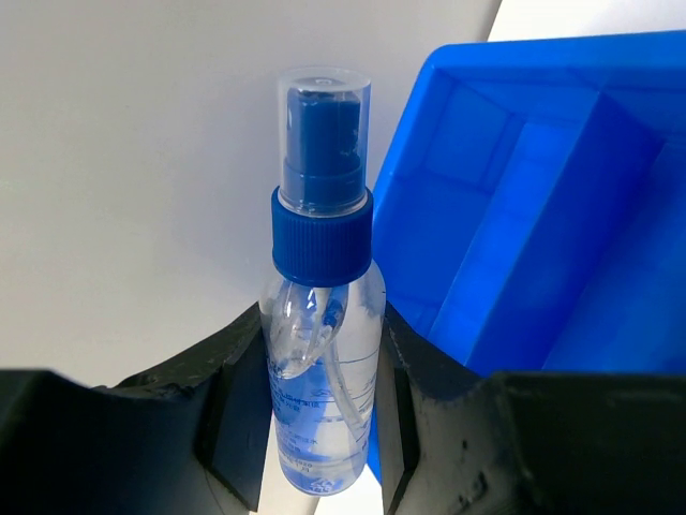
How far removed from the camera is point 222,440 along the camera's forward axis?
7.6cm

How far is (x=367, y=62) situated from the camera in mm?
266

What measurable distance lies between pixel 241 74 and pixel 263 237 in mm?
96

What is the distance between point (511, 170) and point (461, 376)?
0.689 ft

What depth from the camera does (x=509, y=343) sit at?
0.203 metres

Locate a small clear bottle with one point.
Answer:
(323, 323)

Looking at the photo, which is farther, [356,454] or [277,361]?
[356,454]

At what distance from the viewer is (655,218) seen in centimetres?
18.9

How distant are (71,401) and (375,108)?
271 millimetres

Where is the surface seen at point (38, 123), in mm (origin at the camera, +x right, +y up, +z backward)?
(-143, 64, -195)

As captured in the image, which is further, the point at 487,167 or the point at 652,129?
the point at 487,167

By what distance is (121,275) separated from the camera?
0.233 meters

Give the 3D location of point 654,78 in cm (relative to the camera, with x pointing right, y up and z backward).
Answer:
(10.1, 5.9, -13.5)

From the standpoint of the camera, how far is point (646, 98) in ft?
0.497

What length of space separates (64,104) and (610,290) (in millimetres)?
275

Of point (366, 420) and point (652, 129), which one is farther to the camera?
point (652, 129)

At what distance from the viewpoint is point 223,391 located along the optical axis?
77mm

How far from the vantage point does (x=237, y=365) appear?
0.285 feet
